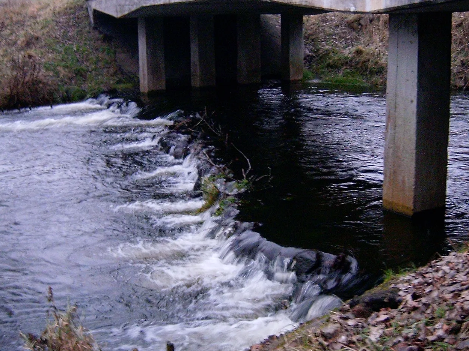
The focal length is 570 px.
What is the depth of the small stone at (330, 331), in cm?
441.4
